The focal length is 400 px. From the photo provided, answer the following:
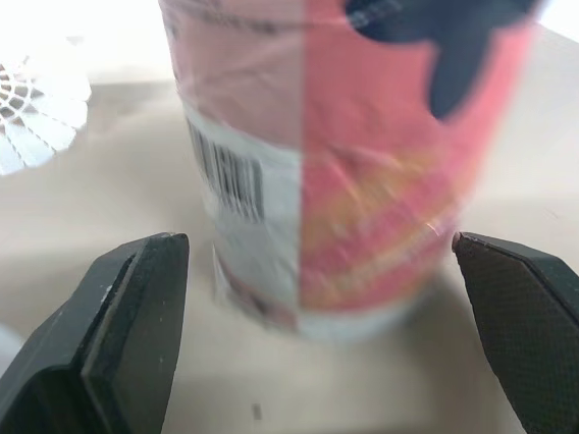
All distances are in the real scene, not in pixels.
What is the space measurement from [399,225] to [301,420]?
1.73 inches

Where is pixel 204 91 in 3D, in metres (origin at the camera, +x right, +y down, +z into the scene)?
(-0.014, -0.020, 0.063)

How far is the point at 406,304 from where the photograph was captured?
0.094 metres

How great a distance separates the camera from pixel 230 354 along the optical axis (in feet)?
0.294

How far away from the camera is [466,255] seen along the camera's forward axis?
0.091 metres

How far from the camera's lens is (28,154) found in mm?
149

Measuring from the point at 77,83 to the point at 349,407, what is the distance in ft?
0.482

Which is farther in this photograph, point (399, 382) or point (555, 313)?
point (399, 382)

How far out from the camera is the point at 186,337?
93mm

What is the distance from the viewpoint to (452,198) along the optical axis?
0.075 m

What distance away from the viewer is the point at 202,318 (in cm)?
9.6

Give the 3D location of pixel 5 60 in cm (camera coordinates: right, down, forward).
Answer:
(-10.8, -5.9, 14.6)

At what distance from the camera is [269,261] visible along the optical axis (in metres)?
0.078

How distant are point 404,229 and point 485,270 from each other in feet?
0.081

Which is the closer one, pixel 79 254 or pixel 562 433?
pixel 562 433

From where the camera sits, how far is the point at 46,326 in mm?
60

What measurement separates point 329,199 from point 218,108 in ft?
0.075

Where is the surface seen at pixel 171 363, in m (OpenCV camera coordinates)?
(-0.024, 0.029, 0.079)

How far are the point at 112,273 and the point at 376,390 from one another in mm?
58

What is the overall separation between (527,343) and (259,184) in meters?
0.056

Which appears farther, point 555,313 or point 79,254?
point 79,254
